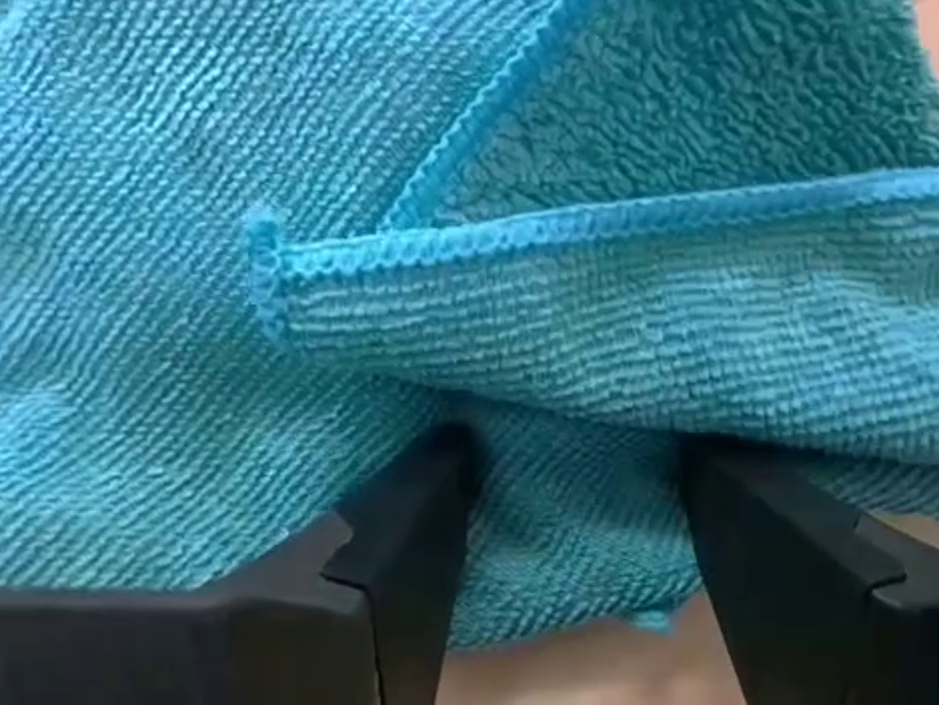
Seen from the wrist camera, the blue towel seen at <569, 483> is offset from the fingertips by 0.3 cm left.
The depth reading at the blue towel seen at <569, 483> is 10.1 cm.
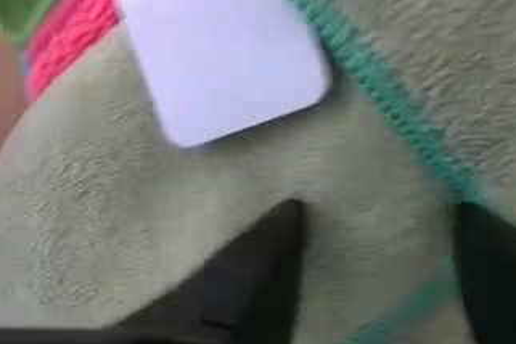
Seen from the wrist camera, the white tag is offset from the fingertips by 3.4 cm left.
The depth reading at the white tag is 10.3 cm.
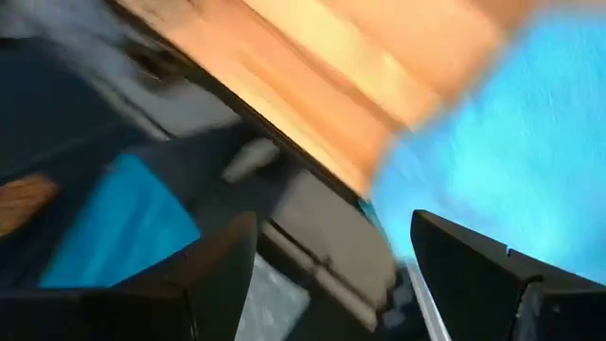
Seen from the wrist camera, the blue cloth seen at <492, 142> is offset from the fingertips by 11.8 cm right.
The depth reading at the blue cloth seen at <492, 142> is 21.3 cm.
